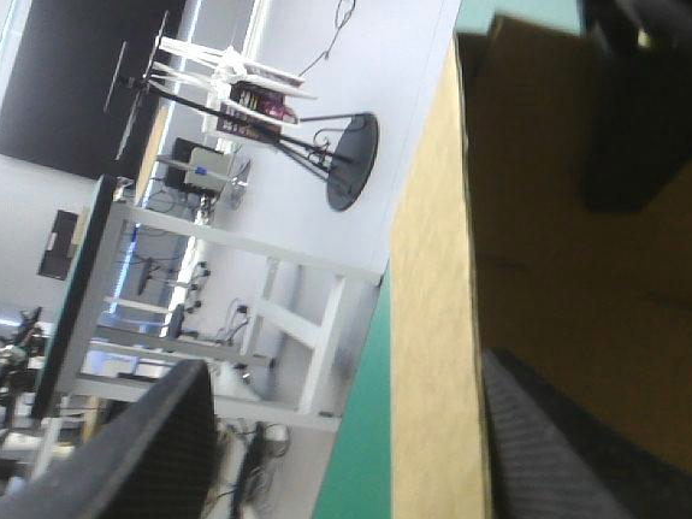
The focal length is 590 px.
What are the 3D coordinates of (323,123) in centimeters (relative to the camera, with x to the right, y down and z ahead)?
(-12.4, -73.9, 320.0)

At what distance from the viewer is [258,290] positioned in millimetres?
3110

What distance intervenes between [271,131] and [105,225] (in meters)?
1.07

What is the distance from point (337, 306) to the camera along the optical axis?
2299 mm

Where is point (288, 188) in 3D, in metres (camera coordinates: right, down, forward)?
(-0.353, -0.435, 3.610)

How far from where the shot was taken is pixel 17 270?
453.9cm

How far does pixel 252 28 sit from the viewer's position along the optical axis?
4.58 m

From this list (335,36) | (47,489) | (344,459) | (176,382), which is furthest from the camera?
(335,36)

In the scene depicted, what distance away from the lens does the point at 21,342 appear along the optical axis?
8.160 feet

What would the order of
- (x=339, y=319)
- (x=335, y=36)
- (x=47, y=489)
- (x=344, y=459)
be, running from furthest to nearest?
(x=335, y=36) → (x=339, y=319) → (x=344, y=459) → (x=47, y=489)

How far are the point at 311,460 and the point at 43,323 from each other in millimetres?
1465

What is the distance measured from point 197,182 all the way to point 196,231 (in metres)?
3.15

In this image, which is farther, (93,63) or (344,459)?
(93,63)

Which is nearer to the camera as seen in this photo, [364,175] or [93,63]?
[364,175]

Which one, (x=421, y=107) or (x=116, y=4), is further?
(x=116, y=4)

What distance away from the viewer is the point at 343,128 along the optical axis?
296.2 cm

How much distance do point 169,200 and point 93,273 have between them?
3404 millimetres

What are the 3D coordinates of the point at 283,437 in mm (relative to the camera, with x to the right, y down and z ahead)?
(-281, 798, 2698)

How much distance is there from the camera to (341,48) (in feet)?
10.72

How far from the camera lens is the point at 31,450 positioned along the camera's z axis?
250.4 cm

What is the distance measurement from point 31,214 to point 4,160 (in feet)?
1.44

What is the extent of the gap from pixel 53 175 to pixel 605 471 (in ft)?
16.52

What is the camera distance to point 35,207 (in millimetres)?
4521
